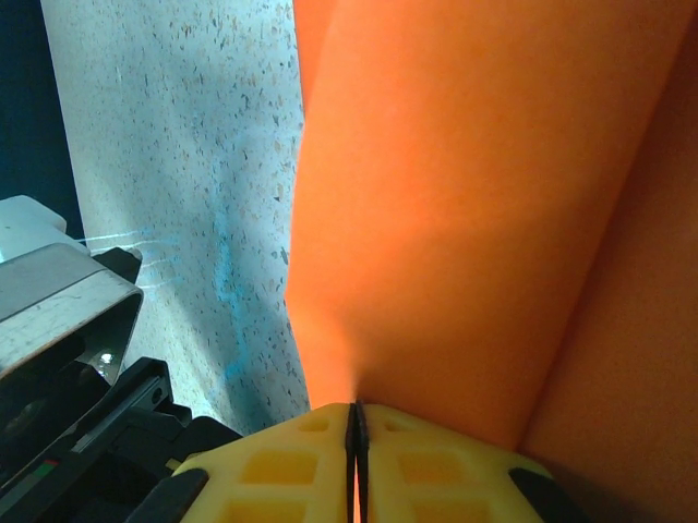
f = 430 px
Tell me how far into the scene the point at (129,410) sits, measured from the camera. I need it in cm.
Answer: 14.2 cm
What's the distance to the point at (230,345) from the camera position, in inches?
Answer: 6.8 in
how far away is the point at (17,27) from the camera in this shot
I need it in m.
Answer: 0.471 m
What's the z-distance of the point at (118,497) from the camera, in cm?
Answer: 12.7 cm
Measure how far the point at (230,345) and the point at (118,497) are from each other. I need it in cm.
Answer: 6.3 cm
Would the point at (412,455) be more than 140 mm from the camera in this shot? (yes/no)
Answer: no
